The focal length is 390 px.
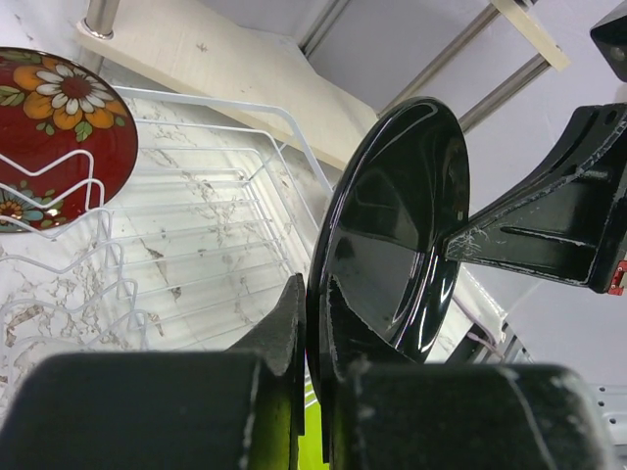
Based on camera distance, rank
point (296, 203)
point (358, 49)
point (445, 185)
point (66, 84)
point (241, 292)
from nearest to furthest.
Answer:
point (445, 185)
point (66, 84)
point (241, 292)
point (296, 203)
point (358, 49)

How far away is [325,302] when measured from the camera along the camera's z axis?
0.112 meters

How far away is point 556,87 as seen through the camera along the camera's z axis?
0.609 meters

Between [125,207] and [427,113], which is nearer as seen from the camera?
[427,113]

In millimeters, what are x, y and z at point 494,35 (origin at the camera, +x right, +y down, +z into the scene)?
(295, -338, 640)

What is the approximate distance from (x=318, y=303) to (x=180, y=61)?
1.513ft

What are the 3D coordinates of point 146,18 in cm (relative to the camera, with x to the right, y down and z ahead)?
(-21.5, -27.1, 47.2)

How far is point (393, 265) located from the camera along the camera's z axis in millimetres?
205

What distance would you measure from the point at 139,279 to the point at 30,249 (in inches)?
3.64

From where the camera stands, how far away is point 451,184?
216 mm

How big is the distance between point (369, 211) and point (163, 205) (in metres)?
0.322

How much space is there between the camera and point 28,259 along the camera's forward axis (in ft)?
1.052

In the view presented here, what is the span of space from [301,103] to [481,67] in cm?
33.1

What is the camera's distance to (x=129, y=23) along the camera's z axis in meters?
0.449

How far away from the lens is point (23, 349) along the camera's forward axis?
29.4 centimetres

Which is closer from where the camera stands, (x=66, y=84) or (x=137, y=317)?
(x=66, y=84)

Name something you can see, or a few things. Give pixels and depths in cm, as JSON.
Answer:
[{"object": "plate", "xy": [392, 225], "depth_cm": 19.6}]

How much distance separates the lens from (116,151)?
334mm
